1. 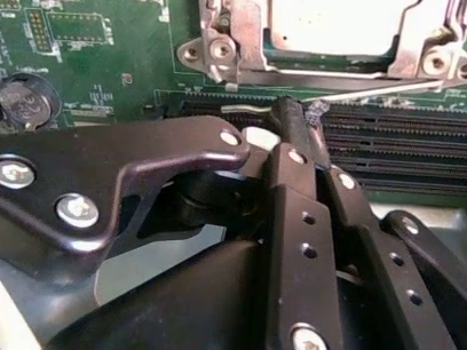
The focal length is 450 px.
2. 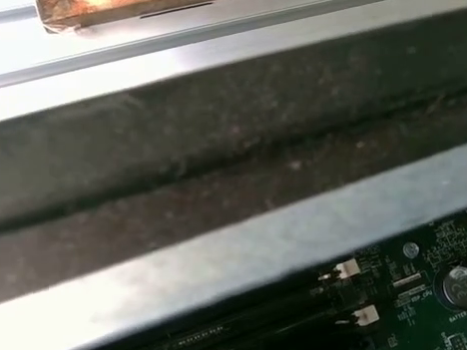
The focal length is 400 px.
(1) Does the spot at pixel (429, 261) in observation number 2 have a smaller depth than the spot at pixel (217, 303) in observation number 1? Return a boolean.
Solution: False
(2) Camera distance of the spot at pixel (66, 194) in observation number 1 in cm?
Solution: 7.4 cm
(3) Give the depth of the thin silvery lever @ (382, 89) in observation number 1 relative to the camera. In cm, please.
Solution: 15.3 cm
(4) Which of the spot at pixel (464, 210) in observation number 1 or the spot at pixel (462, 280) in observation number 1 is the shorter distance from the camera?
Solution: The spot at pixel (462, 280) in observation number 1
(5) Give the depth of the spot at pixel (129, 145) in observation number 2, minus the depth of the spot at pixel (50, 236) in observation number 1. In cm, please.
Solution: -3.6 cm
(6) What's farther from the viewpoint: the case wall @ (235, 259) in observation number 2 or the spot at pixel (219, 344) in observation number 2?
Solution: The spot at pixel (219, 344) in observation number 2
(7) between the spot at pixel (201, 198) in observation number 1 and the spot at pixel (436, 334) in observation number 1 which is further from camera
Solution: The spot at pixel (201, 198) in observation number 1
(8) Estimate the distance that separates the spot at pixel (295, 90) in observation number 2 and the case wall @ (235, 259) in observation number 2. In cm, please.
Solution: 1.5 cm
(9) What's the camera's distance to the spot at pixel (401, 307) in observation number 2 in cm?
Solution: 17.5 cm
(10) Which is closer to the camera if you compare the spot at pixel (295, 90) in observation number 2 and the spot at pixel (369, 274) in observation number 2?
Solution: The spot at pixel (295, 90) in observation number 2
